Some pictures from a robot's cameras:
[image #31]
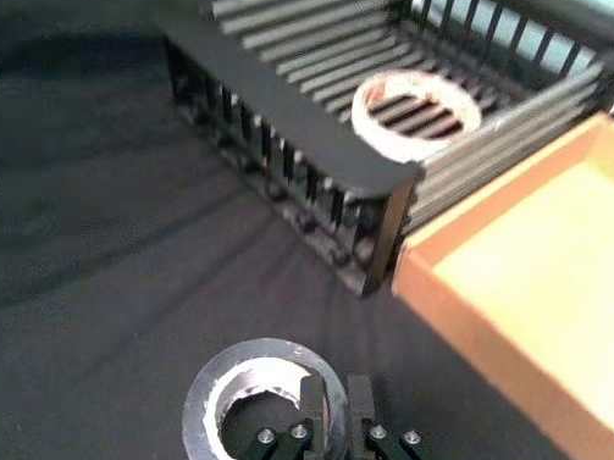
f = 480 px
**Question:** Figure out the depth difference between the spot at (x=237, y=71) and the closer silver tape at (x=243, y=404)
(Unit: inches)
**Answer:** 1.3 in

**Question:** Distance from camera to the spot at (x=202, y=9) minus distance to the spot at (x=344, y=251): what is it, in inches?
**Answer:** 2.6 in

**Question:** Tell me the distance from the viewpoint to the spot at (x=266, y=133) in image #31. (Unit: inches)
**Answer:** 11.7 in

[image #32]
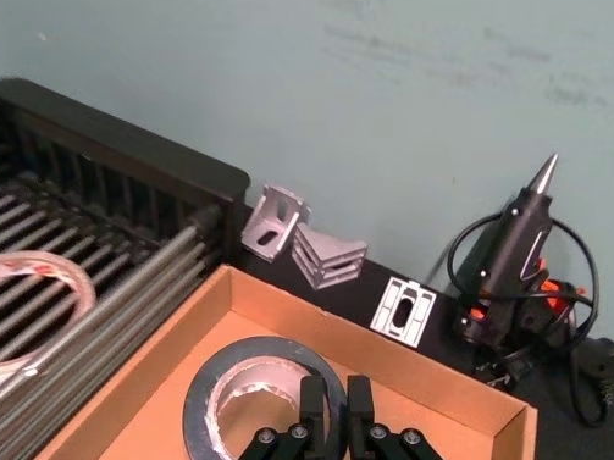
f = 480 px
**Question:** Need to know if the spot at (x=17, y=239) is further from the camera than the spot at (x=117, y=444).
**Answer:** Yes

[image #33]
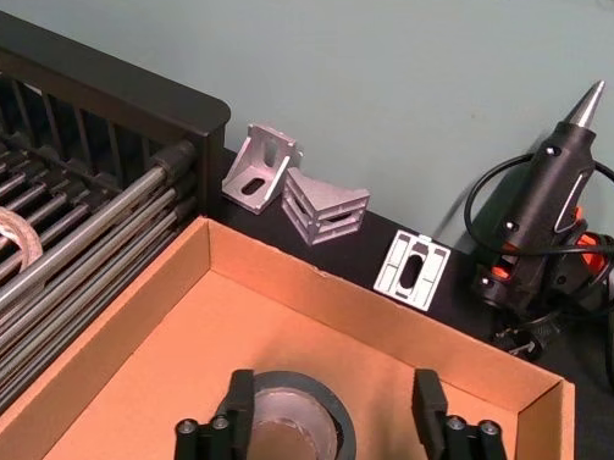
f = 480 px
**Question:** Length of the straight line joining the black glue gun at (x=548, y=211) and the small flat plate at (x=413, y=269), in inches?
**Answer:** 3.3 in

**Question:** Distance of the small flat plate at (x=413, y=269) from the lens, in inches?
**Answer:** 11.4 in

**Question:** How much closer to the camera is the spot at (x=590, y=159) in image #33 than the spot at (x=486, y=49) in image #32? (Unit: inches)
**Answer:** 1.6 in

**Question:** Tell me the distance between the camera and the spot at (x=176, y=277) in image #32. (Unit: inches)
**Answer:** 11.0 in

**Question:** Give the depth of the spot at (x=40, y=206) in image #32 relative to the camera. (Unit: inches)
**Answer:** 14.5 in

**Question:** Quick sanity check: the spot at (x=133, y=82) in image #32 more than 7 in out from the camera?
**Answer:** Yes

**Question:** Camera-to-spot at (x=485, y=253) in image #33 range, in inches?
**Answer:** 10.8 in

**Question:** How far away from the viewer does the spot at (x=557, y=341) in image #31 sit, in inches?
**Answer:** 9.9 in

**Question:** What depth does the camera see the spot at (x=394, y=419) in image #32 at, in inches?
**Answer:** 11.1 in

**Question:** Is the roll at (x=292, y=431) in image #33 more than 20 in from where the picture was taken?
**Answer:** No

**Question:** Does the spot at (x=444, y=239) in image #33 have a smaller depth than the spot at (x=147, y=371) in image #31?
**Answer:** No

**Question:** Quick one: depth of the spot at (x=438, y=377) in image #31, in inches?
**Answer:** 9.3 in

